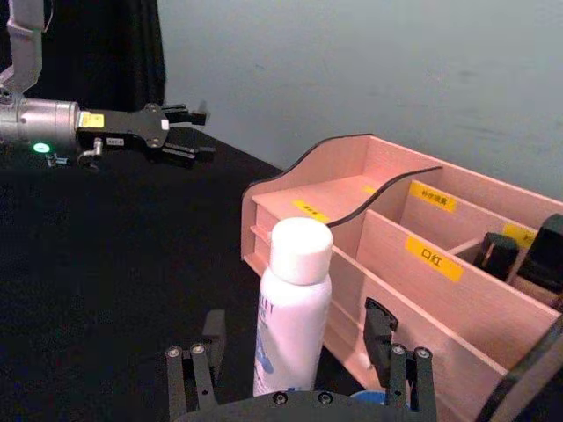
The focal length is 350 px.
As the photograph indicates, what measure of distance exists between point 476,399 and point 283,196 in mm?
249

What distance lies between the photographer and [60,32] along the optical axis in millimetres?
801

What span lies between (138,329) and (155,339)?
2.1cm

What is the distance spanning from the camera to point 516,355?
233 millimetres

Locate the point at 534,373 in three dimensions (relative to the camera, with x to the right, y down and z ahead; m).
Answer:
(0.161, 0.103, 0.217)

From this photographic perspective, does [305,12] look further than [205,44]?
No

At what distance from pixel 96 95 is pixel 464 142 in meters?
0.881

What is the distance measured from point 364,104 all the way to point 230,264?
1.027ft

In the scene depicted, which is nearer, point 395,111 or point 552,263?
point 552,263

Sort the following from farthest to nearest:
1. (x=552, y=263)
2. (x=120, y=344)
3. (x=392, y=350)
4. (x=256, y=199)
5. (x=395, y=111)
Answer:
(x=395, y=111)
(x=256, y=199)
(x=120, y=344)
(x=552, y=263)
(x=392, y=350)

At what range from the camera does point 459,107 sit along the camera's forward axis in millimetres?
421

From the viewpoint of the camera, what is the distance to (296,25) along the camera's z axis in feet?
1.905

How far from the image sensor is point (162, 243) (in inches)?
17.04

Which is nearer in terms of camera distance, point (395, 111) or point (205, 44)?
point (395, 111)

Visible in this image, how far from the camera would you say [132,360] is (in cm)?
27.9

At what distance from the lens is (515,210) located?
317 mm

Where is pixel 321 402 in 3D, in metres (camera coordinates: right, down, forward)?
(0.013, 0.057, 0.103)

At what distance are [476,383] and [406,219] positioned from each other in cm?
18.5

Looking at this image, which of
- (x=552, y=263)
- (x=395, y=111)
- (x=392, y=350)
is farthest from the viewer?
(x=395, y=111)

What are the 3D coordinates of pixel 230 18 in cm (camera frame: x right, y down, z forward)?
(-9.9, -39.3, 70.3)

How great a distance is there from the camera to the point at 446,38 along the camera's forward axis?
412 millimetres

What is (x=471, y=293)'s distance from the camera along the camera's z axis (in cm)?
25.1

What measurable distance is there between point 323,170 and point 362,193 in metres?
0.056
